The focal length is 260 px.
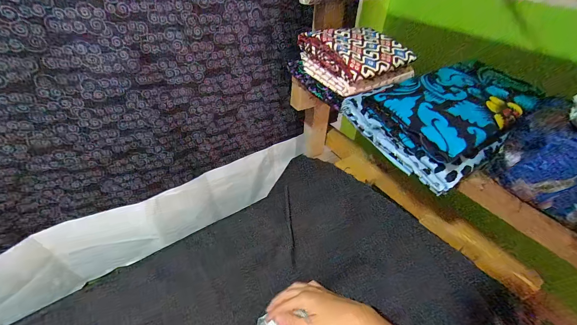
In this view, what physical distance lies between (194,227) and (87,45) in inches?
20.37

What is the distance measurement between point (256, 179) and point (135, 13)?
0.524m

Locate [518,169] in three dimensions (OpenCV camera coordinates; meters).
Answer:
(0.273, 0.008, 0.304)

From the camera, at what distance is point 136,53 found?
0.434m

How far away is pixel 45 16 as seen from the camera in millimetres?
353

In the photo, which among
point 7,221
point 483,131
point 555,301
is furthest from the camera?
point 7,221

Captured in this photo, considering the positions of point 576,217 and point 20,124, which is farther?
point 20,124

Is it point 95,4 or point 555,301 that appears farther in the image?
point 555,301

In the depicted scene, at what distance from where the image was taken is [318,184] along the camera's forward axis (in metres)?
0.627

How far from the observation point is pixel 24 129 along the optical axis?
16.50 inches

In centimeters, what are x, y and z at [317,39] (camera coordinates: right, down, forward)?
(5.3, -22.0, 46.0)

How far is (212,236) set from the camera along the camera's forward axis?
20.18 inches

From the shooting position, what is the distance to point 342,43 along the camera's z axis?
45.9cm

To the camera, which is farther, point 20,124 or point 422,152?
point 20,124

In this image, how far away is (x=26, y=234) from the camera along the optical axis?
51.9cm

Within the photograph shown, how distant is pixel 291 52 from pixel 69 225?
2.079 feet

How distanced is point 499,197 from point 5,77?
0.698 m

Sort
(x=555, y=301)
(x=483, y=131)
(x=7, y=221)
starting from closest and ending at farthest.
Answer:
(x=483, y=131) → (x=555, y=301) → (x=7, y=221)

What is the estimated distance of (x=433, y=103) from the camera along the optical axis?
0.363 meters

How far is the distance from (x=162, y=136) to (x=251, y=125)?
0.222 m

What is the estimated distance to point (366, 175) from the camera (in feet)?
2.236

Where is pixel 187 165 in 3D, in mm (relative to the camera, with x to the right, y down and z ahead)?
(-247, 7, 625)

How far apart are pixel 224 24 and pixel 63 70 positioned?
27.9cm
